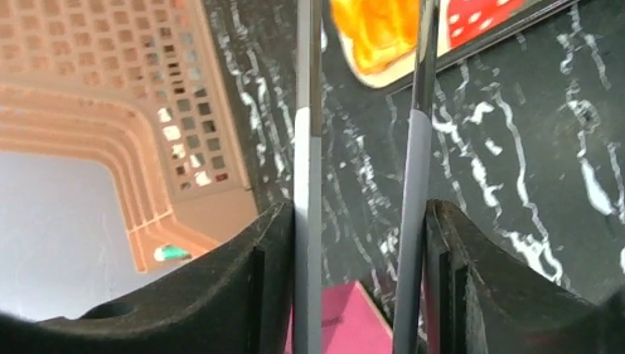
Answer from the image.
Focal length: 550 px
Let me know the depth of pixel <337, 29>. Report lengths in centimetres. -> Approx. 39.7 cm.
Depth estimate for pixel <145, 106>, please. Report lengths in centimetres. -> Approx. 60.0 cm.
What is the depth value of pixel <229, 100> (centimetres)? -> Approx. 62.4 cm.
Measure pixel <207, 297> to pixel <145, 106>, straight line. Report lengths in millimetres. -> Approx. 549 mm.
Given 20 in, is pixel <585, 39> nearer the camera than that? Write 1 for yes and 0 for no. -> 1
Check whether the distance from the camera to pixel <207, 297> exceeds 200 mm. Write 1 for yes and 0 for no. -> 0
